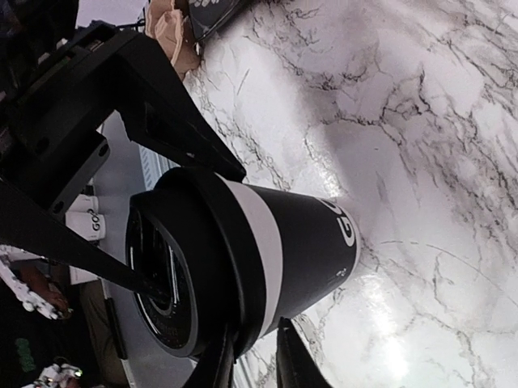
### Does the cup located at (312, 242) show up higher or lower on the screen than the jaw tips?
higher

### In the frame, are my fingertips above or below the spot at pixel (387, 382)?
above

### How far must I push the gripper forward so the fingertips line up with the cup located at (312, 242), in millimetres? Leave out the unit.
35

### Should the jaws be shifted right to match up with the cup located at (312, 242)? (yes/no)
yes

